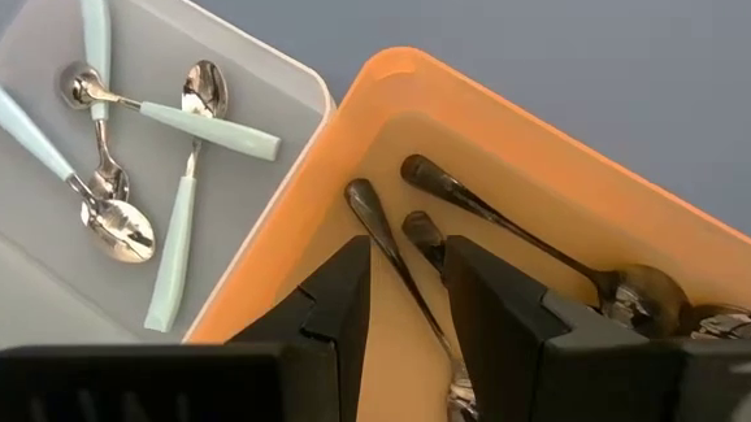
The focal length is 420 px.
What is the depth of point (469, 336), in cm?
8.9
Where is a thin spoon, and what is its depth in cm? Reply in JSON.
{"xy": [643, 300], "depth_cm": 20.7}
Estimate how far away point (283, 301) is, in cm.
6.9
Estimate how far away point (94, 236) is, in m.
0.252
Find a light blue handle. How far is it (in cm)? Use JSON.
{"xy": [5, 111], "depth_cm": 25.9}
